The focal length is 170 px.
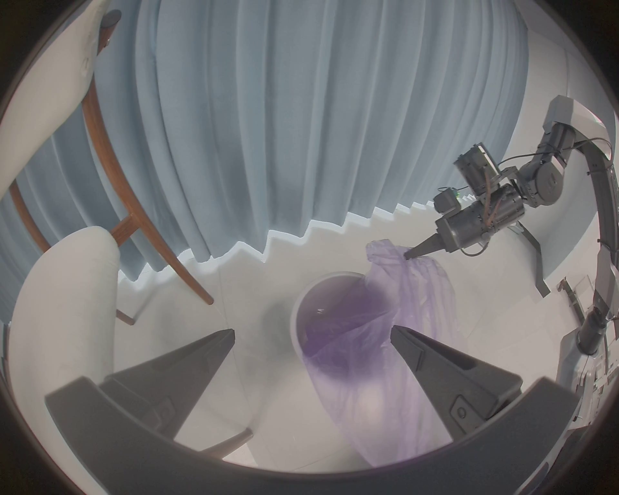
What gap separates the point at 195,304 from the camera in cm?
50.5

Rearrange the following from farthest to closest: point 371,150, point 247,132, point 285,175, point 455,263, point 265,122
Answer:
1. point 455,263
2. point 371,150
3. point 285,175
4. point 265,122
5. point 247,132

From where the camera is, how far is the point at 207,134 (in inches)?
14.33

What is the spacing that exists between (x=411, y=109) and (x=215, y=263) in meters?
1.10

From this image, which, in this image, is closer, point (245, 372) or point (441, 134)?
point (245, 372)

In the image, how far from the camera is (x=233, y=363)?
1.308 feet

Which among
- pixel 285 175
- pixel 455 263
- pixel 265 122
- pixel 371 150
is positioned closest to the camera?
pixel 265 122

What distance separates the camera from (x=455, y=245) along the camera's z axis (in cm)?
18.6

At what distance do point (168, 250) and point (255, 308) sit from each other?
32.8 centimetres

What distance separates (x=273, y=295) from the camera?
56.7cm

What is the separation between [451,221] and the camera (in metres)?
0.20

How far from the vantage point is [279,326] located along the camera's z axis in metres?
0.50

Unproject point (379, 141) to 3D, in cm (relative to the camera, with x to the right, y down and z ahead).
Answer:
(29.6, -44.4, 59.0)

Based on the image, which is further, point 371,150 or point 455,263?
point 455,263

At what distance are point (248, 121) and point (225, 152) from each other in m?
0.13

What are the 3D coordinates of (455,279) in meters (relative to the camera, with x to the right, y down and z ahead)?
(0.736, 0.160, 0.658)

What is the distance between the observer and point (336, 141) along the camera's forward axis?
54.4 cm

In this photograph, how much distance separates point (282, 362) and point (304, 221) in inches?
20.60

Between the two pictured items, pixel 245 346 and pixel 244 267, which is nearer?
pixel 245 346

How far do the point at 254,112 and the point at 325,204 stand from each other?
472mm

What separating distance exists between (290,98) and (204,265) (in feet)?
2.20

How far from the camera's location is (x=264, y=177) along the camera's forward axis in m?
0.56

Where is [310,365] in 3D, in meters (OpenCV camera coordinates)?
(0.004, 0.184, 0.227)
